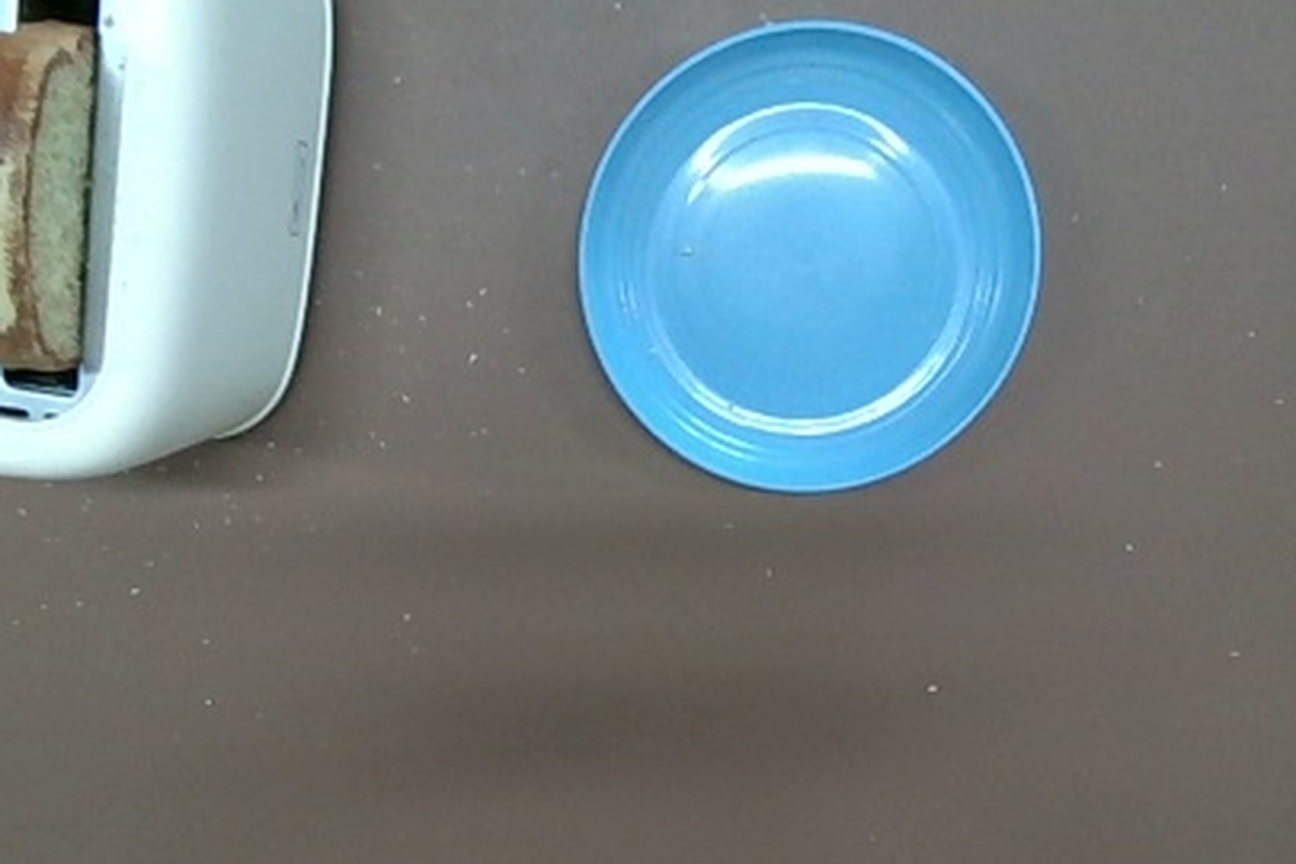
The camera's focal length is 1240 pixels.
Q1. What's the range from the camera to the bread slice @ (40, 72)? (Unit: inches)
A1. 13.9 inches

Q2. Is the blue plate @ (814, 209)'s width under 20 inches?
A2. Yes

Q3. Give me the direct distance from the bread slice @ (40, 72) to the blue plate @ (814, 209). (Unit: inches)
A3. 12.3 inches

Q4. depth of the blue plate @ (814, 209)
(Unit: inches)
A4. 21.4 inches

